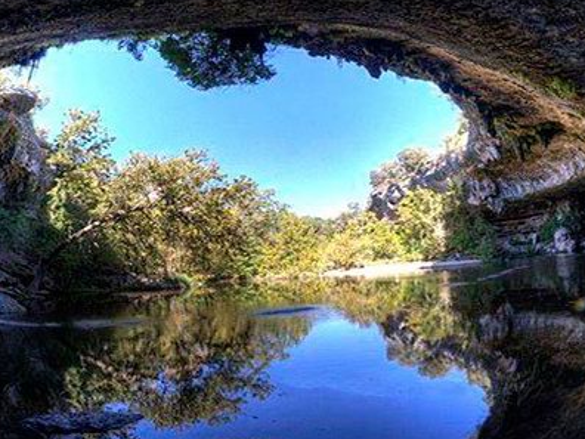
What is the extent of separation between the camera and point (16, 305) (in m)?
16.7

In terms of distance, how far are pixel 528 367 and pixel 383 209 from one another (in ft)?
195

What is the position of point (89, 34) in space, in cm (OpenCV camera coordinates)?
(-324, -295, 874)

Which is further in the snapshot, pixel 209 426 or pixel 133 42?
pixel 133 42

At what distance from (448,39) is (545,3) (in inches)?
80.5

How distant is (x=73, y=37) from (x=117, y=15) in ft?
5.18

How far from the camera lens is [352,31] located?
10444 mm

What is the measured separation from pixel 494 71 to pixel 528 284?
17.6ft

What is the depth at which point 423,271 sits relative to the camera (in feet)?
89.3

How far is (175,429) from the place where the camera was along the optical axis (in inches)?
195

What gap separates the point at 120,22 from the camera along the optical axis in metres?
8.16

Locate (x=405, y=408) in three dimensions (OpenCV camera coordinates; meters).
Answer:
(1.03, 1.73, 5.24)

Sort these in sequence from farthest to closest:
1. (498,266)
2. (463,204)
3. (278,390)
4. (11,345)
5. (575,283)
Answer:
(463,204), (498,266), (575,283), (11,345), (278,390)

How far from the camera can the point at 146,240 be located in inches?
1067

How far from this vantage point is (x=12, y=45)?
28.3 feet

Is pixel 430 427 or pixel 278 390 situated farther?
pixel 278 390

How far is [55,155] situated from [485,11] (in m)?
21.0

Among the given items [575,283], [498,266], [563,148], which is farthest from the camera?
[498,266]

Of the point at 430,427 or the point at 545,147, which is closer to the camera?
the point at 430,427

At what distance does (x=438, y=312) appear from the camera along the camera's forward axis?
1099cm

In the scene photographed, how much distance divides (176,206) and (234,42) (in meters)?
14.7

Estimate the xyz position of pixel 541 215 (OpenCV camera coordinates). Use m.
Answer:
(13.29, -0.23, 31.35)

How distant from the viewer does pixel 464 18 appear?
868 centimetres
